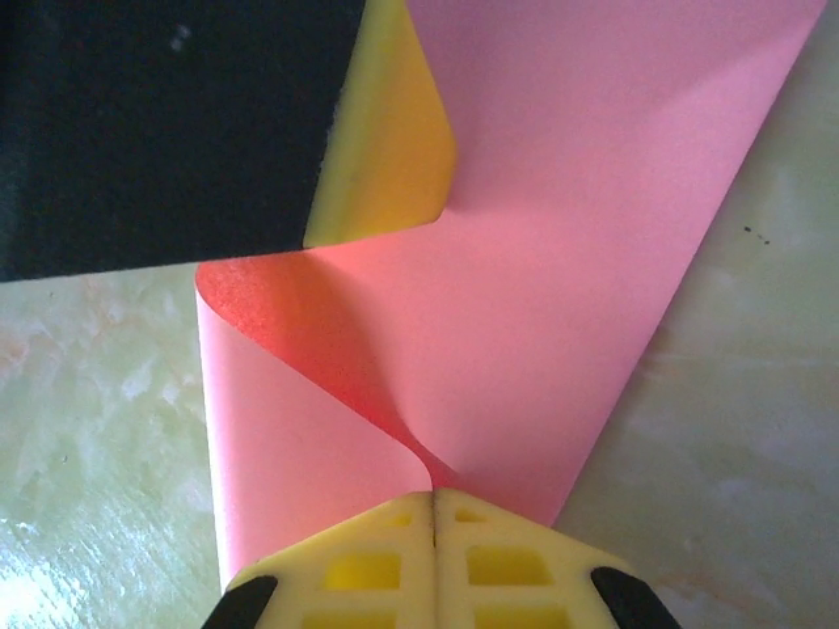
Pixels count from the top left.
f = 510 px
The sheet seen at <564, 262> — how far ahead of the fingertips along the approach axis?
2.0 centimetres.
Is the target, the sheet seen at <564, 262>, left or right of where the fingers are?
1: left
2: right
2: right
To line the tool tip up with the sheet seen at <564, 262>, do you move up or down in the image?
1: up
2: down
1: up
